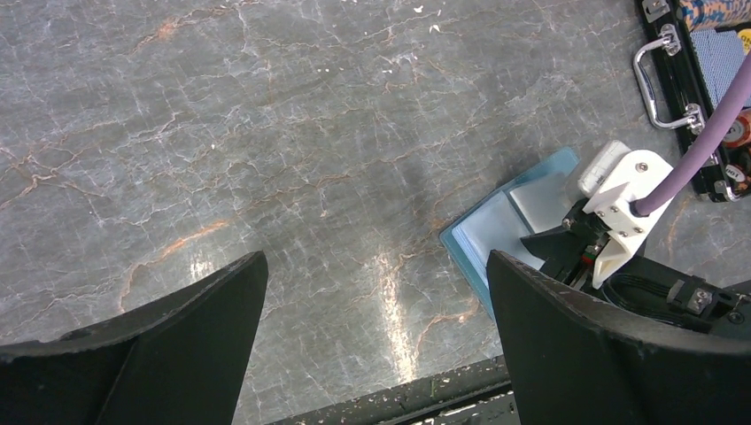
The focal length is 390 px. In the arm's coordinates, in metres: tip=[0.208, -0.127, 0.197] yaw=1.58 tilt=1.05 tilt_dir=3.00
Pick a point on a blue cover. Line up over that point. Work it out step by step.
Blue cover: at (504, 229)
Spot straight below the gripper: (321, 266)
Gap right in the image ≈ 0.172 m
Gap up in the image ≈ 0.035 m
Image right, in the arm's axes = (cos(yaw), sin(yaw)) = (cos(1.58), sin(1.58)) = (-0.009, 1.000)
Image up, in the arm's axes = (-sin(yaw), cos(yaw)) = (-1.000, -0.009)
Move = gap right × image right + gap up × image up = 0.172 × (-0.009, 1.000) + 0.035 × (-1.000, -0.009) = (-0.037, 0.172) m
Target = tip + move = (0.208, -0.127) + (-0.037, 0.172) = (0.171, 0.045) m
Distance to move = √((-0.037)² + 0.172²) = 0.176 m
Lined up already (within 0.02 m)? 0.176 ≥ 0.02, so no
